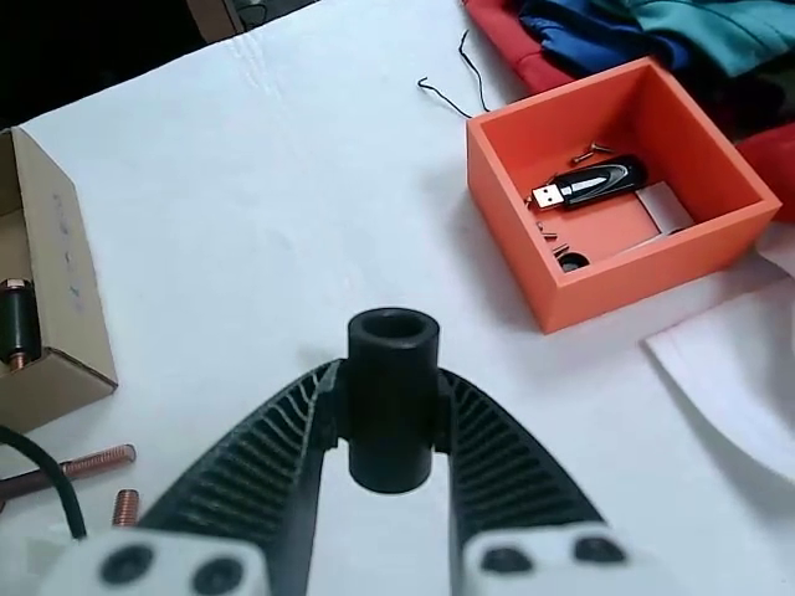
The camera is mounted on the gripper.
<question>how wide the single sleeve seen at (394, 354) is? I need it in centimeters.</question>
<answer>2.4cm or so.</answer>
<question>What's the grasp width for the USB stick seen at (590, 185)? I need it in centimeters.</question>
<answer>1.9cm or so.</answer>
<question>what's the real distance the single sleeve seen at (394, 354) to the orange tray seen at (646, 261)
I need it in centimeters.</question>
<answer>Approximately 15.6cm.</answer>
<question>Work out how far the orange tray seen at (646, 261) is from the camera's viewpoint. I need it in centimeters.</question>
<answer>It's roughly 23.5cm from the lens.</answer>
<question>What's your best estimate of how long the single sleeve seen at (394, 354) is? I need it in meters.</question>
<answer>Probably 0.045m.</answer>
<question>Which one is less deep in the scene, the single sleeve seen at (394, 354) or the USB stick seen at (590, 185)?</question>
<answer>Closer: the single sleeve</answer>
